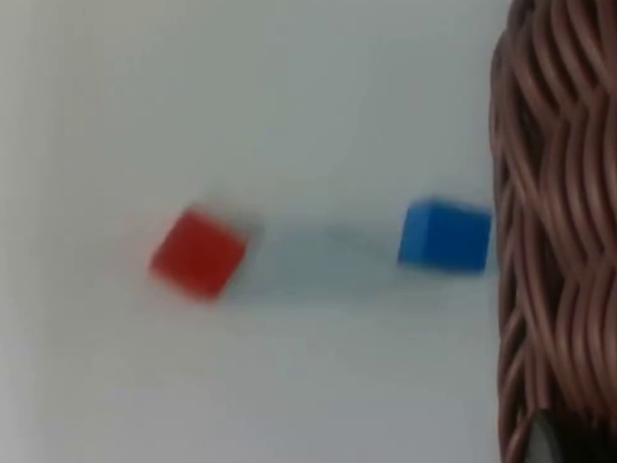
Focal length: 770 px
(1) Tell me the distance from the viewpoint to the spot at (153, 236).
Solution: about 32.0 centimeters
(2) Find the red block. Give the pixel, then the depth in cm.
Solution: (197, 252), 29.4 centimeters
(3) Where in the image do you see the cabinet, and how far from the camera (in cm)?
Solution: This photo doesn't show any cabinet.
(4) What distance is the spot at (346, 227) from the camera at?
Solution: about 34.3 centimeters
(5) Estimate how far from the lens the blue block located at (444, 234) is.
Solution: about 32.3 centimeters
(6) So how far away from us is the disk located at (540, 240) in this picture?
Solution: I don't see any disk in this image.
